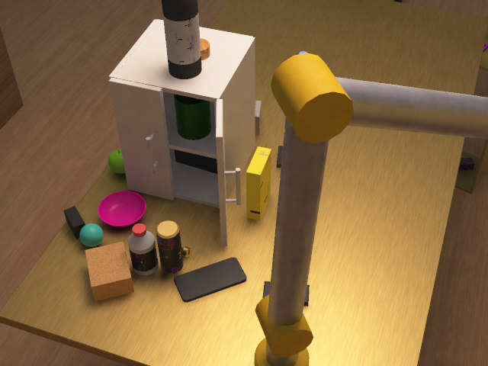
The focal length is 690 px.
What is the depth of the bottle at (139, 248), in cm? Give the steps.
Physical size ≈ 5.8 cm
Opposite edges: (129, 251), (155, 246)
Apparent size = √((155 - 129)² + (251 - 246)²) = 26 px
Distance = focal length · physical size / apparent size = 690 · 5.8 / 26 = 153.9 cm
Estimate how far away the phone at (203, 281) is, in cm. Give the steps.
Physical size ≈ 15.6 cm
Opposite edges: (178, 290), (242, 268)
Apparent size = √((242 - 178)² + (290 - 268)²) = 68 px
Distance = focal length · physical size / apparent size = 690 · 15.6 / 68 = 158.3 cm
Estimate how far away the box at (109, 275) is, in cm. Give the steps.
Physical size ≈ 12.0 cm
Opposite edges: (103, 246), (114, 296)
Apparent size = √((114 - 103)² + (296 - 246)²) = 51 px
Distance = focal length · physical size / apparent size = 690 · 12.0 / 51 = 162.4 cm
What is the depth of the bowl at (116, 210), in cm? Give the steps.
Physical size ≈ 11.7 cm
Opposite edges: (99, 216), (144, 201)
Apparent size = √((144 - 99)² + (216 - 201)²) = 47 px
Distance = focal length · physical size / apparent size = 690 · 11.7 / 47 = 171.8 cm
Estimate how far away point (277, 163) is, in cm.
185.3
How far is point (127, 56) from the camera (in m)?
1.626
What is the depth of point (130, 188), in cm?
180.0
